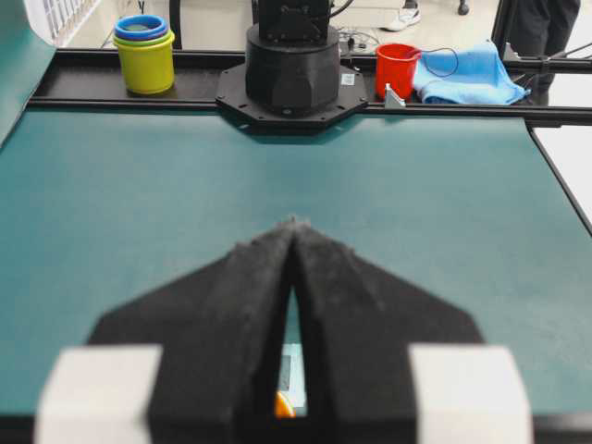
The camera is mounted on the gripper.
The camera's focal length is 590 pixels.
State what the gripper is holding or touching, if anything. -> It's unclear whether the gripper is holding anything, as its fingers partly hide a pale item with an orange part.
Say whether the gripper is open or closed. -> Closed or nearly closed
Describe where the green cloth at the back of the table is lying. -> The cloth is blue, not green; it's right of the red container.
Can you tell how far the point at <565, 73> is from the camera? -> 38.2 inches.
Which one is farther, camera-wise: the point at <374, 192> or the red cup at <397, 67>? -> The red cup at <397, 67>.
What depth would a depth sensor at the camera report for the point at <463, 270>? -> 21.4 inches.
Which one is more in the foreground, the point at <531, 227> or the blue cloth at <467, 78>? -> The point at <531, 227>.
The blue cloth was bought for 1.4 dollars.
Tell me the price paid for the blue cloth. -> 1.4 dollars
